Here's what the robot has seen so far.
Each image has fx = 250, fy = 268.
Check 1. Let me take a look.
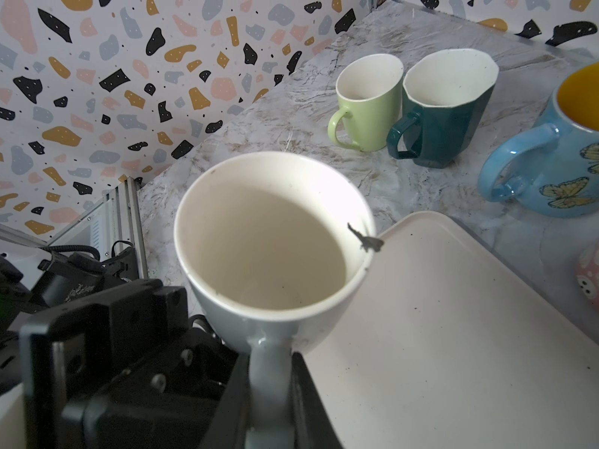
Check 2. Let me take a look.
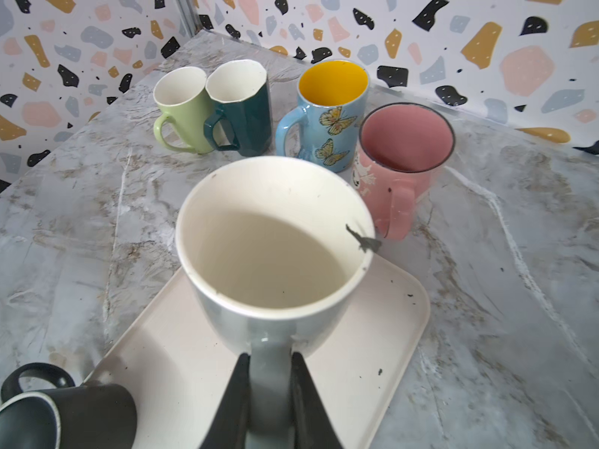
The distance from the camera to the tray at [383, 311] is 297mm.
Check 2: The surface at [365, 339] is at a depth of 285mm.
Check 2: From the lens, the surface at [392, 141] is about 301mm away.
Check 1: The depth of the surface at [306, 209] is 134mm.
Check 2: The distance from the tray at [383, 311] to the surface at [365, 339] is 37mm.
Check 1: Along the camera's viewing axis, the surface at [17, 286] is 156mm out.
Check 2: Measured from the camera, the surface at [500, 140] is 400mm away.
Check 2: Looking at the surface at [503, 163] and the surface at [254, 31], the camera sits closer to the surface at [503, 163].
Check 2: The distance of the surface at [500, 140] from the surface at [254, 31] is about 519mm.
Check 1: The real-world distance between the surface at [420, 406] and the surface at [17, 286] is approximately 354mm.
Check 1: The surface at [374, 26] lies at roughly 554mm from the camera.
